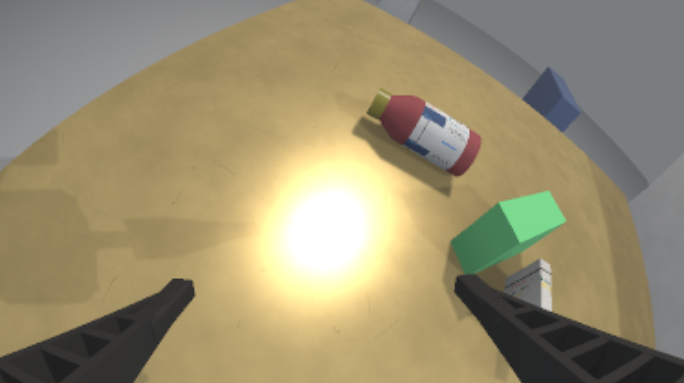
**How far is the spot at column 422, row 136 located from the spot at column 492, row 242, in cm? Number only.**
12

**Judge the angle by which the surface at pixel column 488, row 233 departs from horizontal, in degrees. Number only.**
90

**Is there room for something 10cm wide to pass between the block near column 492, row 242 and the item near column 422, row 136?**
no

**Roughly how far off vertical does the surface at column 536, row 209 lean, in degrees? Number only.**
90

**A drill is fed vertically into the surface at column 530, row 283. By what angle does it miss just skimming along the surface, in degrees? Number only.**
1

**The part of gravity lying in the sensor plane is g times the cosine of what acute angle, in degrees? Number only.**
49

